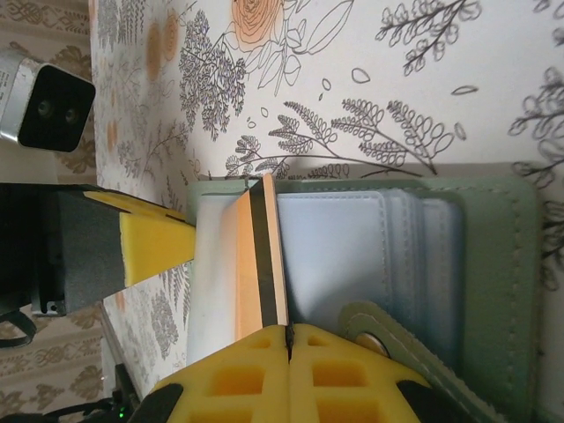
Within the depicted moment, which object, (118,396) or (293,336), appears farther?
(118,396)

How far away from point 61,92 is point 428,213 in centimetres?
18.9

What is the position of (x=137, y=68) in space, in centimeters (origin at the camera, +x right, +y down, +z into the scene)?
(-12.2, -11.9, 28.4)

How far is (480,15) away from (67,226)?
0.574ft

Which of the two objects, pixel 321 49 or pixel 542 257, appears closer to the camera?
pixel 542 257

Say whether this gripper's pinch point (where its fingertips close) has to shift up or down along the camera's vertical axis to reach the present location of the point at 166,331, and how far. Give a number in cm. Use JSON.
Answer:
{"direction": "down", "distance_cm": 5.7}

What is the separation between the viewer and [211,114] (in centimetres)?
16.9

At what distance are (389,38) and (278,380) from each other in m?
0.08

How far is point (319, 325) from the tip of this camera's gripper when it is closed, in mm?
9

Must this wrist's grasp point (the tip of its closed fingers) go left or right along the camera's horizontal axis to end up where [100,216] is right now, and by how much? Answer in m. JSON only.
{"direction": "left", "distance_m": 0.086}

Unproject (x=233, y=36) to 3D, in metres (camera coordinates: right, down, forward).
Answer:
(-0.022, -0.074, 0.146)

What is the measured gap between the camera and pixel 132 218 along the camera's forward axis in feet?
0.52

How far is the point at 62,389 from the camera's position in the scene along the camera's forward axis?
2.012 feet

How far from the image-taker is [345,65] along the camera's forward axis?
94mm

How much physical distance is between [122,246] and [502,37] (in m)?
0.16

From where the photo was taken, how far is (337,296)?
88 millimetres

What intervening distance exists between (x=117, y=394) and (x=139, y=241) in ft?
1.19

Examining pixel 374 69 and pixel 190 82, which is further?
pixel 190 82

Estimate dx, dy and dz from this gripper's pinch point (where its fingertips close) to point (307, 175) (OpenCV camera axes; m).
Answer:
(0.006, -0.047, 0.017)

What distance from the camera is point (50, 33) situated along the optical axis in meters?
0.54

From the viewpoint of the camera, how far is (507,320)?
0.06m

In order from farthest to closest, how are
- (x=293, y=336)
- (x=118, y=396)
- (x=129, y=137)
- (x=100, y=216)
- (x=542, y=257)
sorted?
(x=118, y=396) > (x=129, y=137) > (x=100, y=216) > (x=293, y=336) > (x=542, y=257)

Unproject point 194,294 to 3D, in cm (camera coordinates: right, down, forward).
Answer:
(-4.5, 4.1, 17.0)

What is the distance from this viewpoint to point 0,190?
152mm

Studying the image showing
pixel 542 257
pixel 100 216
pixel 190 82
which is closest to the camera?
pixel 542 257

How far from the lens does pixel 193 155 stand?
0.19m

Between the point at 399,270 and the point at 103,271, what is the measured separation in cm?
14.0
